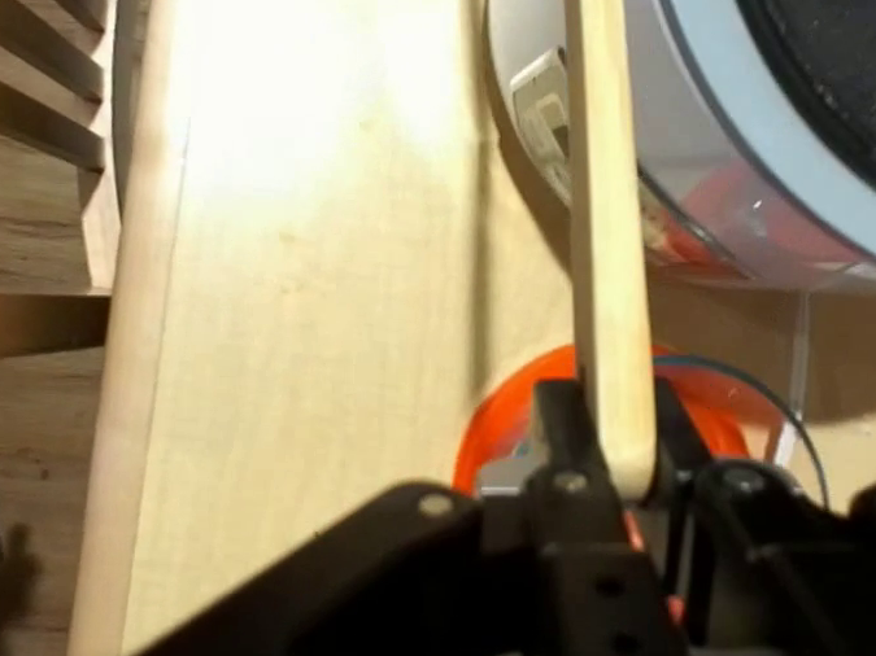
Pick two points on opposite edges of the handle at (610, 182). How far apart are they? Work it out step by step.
True span ≈ 1.1 cm
Opposite edges: (574, 185), (639, 181)
Span in pixels = √((639 - 574)² + (185 - 181)²) = 65 px
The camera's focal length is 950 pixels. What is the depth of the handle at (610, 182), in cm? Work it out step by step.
Depth = focal length · true span / span in pixels = 950 · 1.1 / 65 = 16.1 cm
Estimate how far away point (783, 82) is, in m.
0.262
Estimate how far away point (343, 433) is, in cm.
47.3
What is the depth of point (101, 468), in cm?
45.0
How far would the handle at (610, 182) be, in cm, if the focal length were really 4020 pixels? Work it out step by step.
Depth = focal length · true span / span in pixels = 4020 · 1.1 / 65 = 68.0 cm
